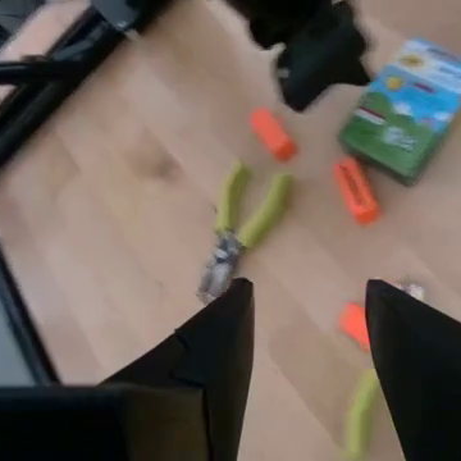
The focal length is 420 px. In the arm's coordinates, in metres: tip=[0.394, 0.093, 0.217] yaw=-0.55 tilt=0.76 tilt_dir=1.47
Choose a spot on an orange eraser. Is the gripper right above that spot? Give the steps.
Orange eraser: pixel (275, 140)
Spot straight below the gripper: (407, 338)
Offset right in the picture ≈ -0.099 m
Offset up in the picture ≈ 0.179 m
Picture right, in the arm's axes = (cos(yaw), sin(yaw)) = (cos(-0.55), sin(-0.55)) = (0.853, -0.523)
Picture up, in the arm's axes = (-sin(yaw), cos(yaw)) = (0.523, 0.853)
Move = offset right × picture right + offset up × picture up = -0.099 × (0.853, -0.523) + 0.179 × (0.523, 0.853) = (0.009, 0.204) m
Goal = tip + move = (0.394, 0.093) + (0.009, 0.204) = (0.403, 0.297) m
Distance to move = √(0.009² + 0.204²) = 0.204 m
Lined up (within 0.02 m)? 0.204 ≥ 0.02, so no
